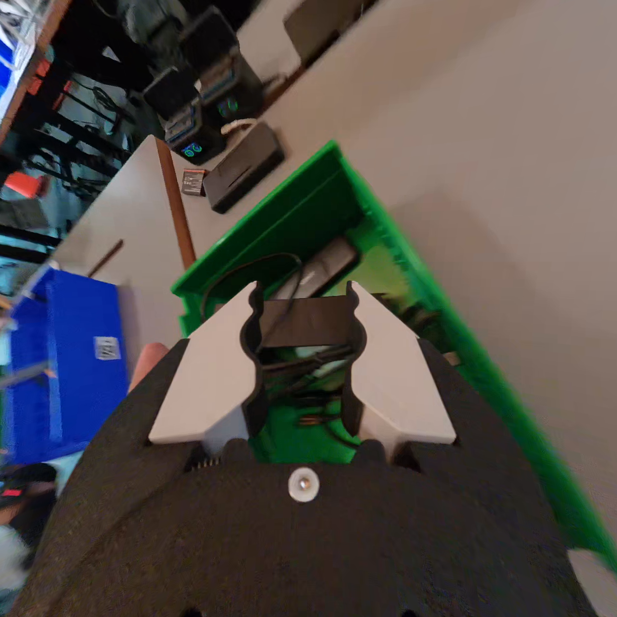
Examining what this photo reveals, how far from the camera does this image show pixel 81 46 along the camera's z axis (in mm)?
1231

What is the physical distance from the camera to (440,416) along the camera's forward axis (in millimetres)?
67

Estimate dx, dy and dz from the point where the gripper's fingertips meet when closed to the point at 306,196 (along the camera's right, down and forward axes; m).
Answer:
(-0.002, -0.084, 0.074)

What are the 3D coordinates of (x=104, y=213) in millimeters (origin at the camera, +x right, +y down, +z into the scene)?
(-451, -209, 572)

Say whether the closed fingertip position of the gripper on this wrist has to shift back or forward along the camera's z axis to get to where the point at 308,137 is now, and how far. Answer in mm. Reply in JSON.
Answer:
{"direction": "forward", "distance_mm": 177}

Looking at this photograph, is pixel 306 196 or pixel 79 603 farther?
pixel 306 196

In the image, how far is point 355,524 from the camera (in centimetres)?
4.5

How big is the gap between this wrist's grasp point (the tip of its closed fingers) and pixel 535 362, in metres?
0.191

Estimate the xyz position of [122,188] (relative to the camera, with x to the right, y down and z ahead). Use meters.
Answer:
(-0.391, -0.252, 0.544)

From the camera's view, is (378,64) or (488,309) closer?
(488,309)

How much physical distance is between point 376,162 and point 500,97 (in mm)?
115

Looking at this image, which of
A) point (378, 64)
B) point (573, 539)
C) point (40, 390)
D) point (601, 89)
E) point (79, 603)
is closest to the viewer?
point (79, 603)

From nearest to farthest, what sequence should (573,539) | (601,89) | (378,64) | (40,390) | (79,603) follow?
(79,603), (573,539), (601,89), (378,64), (40,390)

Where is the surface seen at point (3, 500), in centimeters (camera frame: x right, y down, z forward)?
(-49.1, 30.9, 41.7)

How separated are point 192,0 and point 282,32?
1664mm

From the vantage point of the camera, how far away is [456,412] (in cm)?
6.8

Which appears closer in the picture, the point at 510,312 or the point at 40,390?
the point at 510,312

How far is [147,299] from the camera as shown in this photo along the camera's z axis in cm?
45.9

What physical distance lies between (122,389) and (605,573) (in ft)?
1.943

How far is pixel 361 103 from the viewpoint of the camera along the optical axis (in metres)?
0.299

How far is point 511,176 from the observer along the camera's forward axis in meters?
0.221

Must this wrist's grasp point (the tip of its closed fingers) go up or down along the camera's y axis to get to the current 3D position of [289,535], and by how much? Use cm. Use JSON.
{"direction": "down", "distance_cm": 5.3}

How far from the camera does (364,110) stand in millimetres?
296

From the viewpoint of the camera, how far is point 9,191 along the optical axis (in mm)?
3107

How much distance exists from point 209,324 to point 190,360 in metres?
0.019

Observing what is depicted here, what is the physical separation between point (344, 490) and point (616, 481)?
9.85 inches

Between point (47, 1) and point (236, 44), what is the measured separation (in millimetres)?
1437
